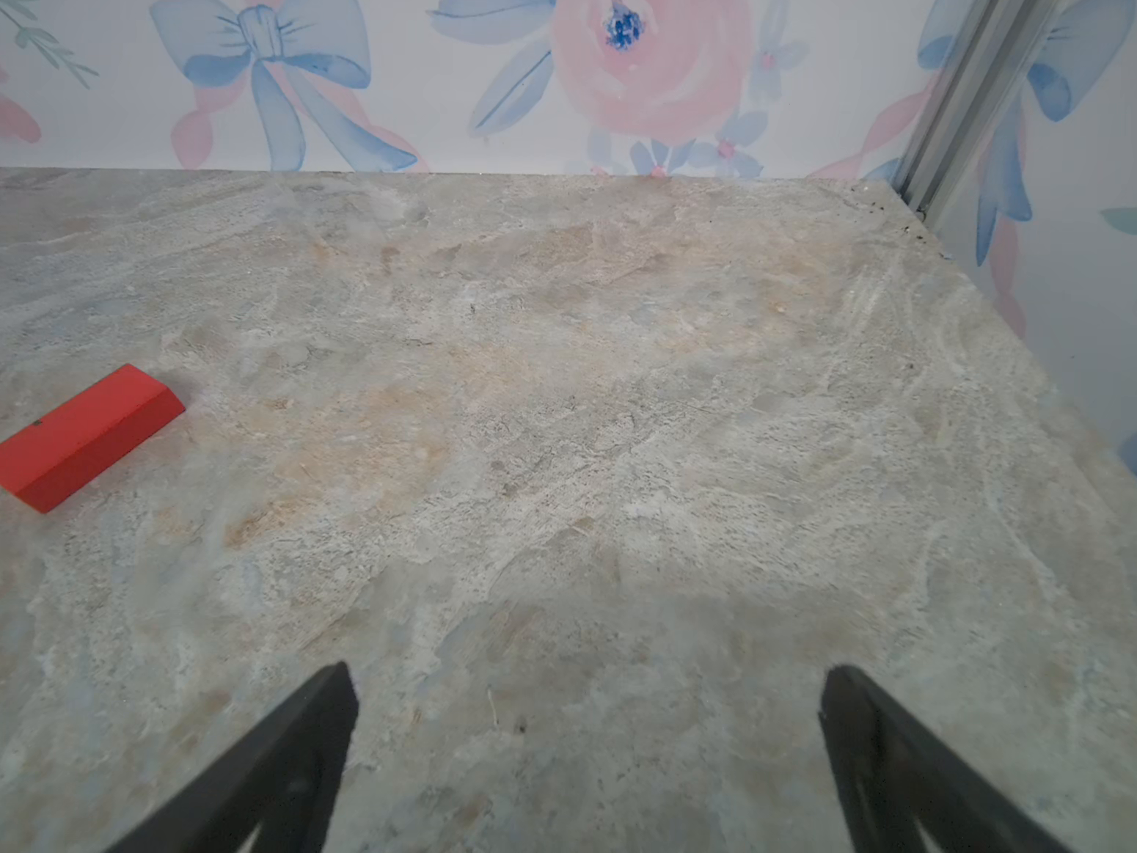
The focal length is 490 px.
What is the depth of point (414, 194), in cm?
37.7
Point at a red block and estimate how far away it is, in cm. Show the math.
Pixel: (53, 457)
Opposite edges: (59, 406), (103, 469)
Size in pixels = √((103 - 59)² + (469 - 406)²) = 77 px
Actual size ≈ 3.3 cm
Distance = focal length × actual size / size in pixels = 490 × 3.3 / 77 = 21.0 cm
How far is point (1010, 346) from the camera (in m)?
0.28
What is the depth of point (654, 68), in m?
0.35
